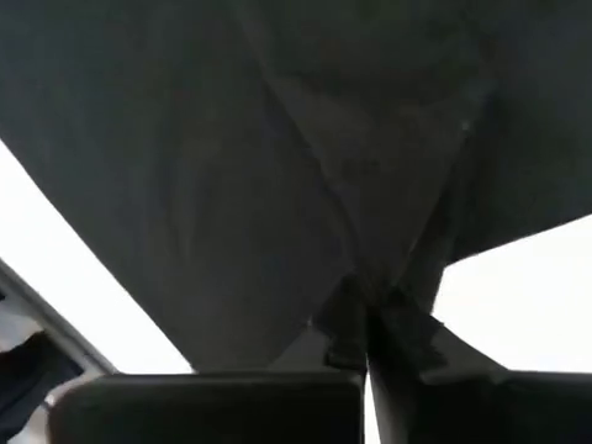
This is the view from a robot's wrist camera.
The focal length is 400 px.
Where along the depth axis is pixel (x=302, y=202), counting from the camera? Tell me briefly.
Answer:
The range from the camera to pixel (x=302, y=202) is 13.7 cm.
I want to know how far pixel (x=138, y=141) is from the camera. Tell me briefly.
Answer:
The range from the camera to pixel (x=138, y=141) is 15.1 cm.
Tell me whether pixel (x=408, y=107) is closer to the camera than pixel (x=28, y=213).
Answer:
yep
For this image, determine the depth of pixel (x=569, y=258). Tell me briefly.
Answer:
The camera's distance to pixel (x=569, y=258) comes out to 13.0 cm.
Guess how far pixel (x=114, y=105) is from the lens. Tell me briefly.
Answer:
Pixel (x=114, y=105) is at a depth of 15.0 cm.
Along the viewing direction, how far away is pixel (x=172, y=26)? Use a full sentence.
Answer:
From where the picture was taken, pixel (x=172, y=26) is about 13.2 cm away.
